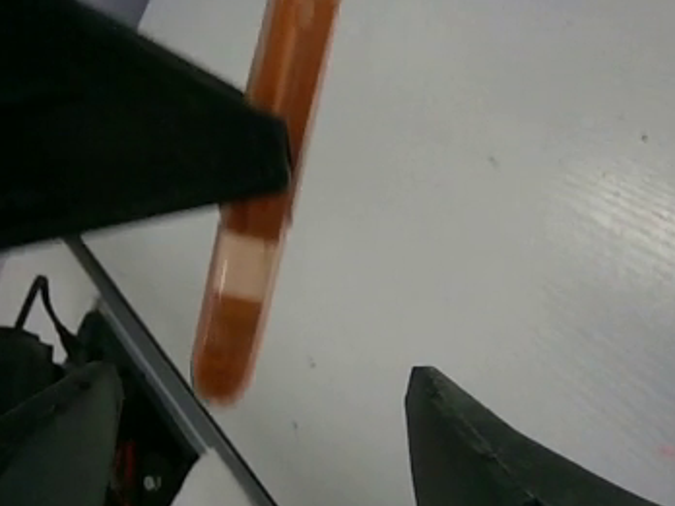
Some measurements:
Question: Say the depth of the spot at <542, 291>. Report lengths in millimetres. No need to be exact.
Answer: Measured from the camera, the spot at <542, 291> is 367 mm away.

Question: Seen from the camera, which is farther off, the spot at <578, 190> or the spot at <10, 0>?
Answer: From the camera's viewpoint, the farther of the spot at <578, 190> and the spot at <10, 0> is the spot at <578, 190>.

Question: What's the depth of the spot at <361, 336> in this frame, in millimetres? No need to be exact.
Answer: The range from the camera to the spot at <361, 336> is 440 mm.

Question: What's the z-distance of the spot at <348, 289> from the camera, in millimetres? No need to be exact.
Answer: Measured from the camera, the spot at <348, 289> is 455 mm away.

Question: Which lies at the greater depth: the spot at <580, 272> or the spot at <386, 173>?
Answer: Depth comparison of the spot at <580, 272> and the spot at <386, 173>: the farther is the spot at <386, 173>.

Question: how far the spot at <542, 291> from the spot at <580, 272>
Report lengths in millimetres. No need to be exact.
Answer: A string stretched from the spot at <542, 291> to the spot at <580, 272> would measure 21 mm.

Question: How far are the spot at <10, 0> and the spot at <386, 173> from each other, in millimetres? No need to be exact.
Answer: The actual distance between the spot at <10, 0> and the spot at <386, 173> is close to 345 mm.

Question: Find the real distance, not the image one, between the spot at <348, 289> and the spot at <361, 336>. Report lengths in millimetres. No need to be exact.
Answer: The distance of the spot at <348, 289> from the spot at <361, 336> is about 31 mm.

